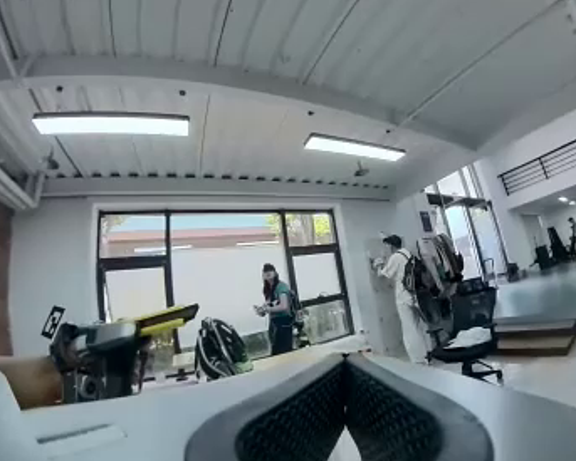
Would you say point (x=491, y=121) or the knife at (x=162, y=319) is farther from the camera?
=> point (x=491, y=121)
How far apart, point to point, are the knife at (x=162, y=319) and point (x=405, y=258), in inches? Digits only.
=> 114.6
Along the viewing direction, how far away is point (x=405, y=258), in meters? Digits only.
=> 2.766
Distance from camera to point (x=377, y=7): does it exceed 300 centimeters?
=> no
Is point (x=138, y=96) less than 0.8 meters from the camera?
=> no
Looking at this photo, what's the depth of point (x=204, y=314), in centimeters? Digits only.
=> 333.3
